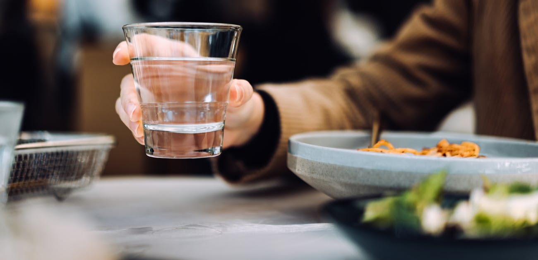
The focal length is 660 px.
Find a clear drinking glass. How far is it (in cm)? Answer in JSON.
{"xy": [183, 84], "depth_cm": 45.1}
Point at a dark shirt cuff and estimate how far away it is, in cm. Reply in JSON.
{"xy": [254, 147], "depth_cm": 64.1}
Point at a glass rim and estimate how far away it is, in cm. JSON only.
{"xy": [184, 23], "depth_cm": 43.8}
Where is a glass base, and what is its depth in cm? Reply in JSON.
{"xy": [183, 144], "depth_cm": 46.2}
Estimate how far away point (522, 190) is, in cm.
36.5
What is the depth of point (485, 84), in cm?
72.8
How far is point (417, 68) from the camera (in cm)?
83.0
